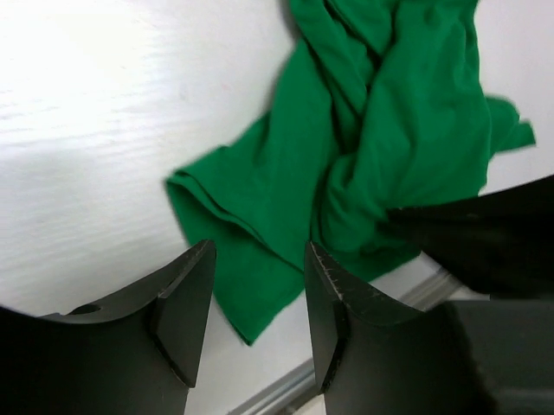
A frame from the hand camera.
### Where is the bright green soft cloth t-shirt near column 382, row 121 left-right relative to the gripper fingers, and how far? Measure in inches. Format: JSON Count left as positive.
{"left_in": -3.0}

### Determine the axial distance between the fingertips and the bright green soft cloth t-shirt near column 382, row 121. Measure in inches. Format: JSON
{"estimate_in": 4.1}

